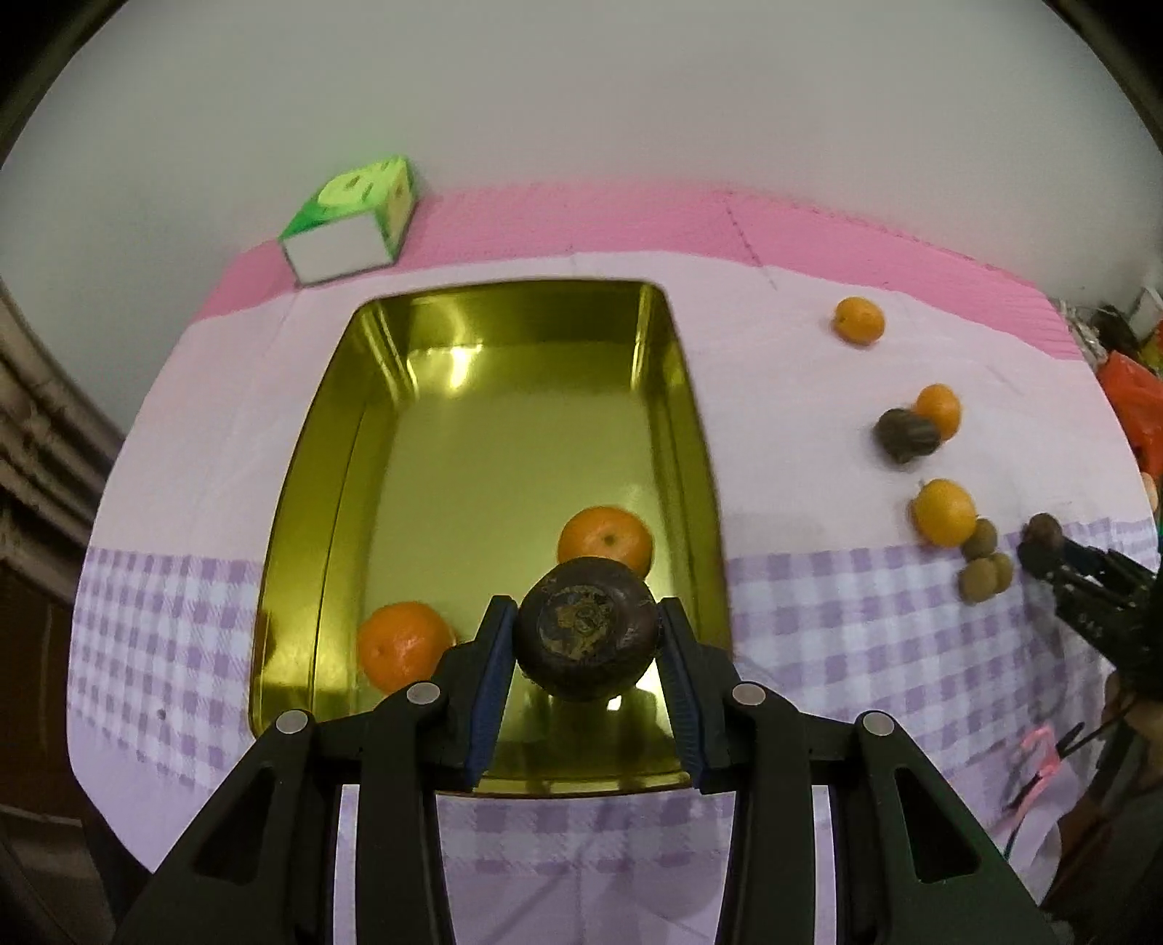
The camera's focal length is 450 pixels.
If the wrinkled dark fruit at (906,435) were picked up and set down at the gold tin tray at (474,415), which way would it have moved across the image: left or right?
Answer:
left
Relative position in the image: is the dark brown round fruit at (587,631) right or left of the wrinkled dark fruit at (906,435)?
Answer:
left
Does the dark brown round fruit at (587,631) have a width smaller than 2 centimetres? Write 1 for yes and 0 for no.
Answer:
0
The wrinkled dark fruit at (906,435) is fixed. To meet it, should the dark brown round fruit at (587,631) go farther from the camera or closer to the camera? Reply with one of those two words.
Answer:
farther
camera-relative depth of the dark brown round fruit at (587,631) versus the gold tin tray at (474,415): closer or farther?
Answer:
closer
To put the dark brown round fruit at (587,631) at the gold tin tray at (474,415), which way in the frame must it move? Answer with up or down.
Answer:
up
